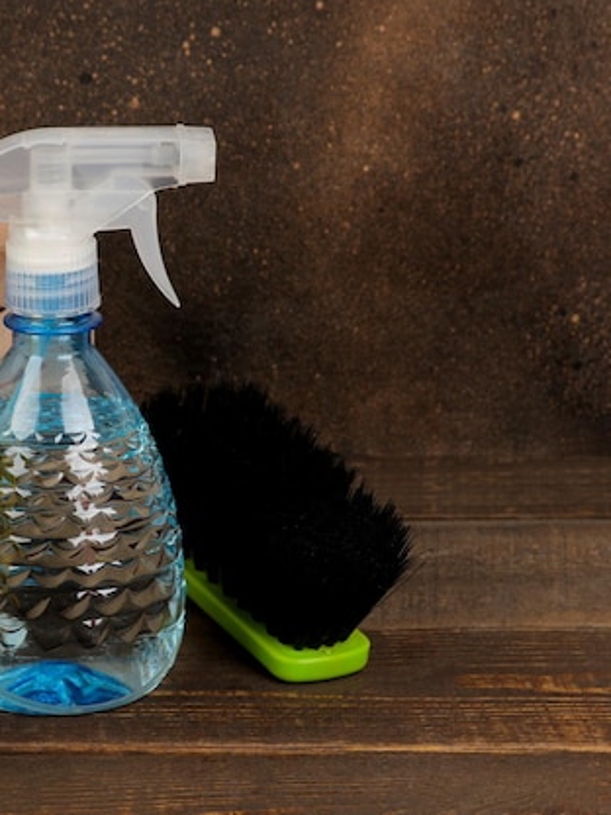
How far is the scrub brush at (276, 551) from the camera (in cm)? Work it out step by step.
Edge pixels: (140, 406), (368, 615)
True size across the view ≈ 12.1 cm
Apparent size = sqrt((368 - 140)^2 + (615 - 406)^2) = 309 px
Focal length ≈ 2890 px
Depth = focal length * true size / apparent size = 2890 * 12.1 / 309 = 113.2 cm
